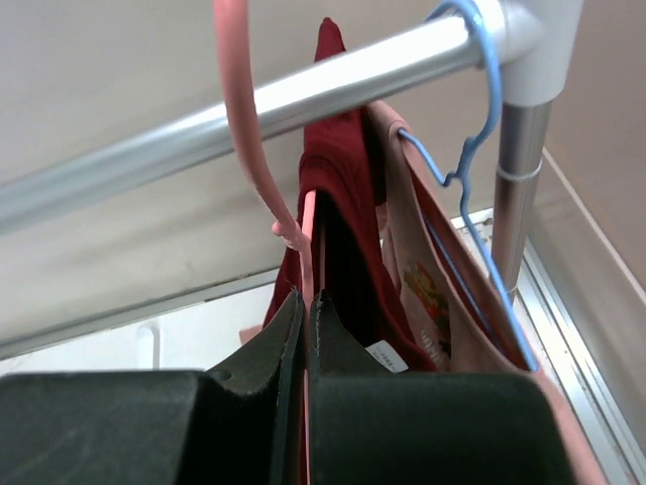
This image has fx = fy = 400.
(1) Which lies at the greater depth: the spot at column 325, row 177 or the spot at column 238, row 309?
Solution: The spot at column 238, row 309
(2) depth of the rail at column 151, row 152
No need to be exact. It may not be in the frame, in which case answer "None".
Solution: Around 146 mm
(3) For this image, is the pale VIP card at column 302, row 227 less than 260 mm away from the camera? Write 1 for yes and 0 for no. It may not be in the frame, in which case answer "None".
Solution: None
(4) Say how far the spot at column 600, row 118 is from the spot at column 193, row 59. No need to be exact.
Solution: Around 401 mm
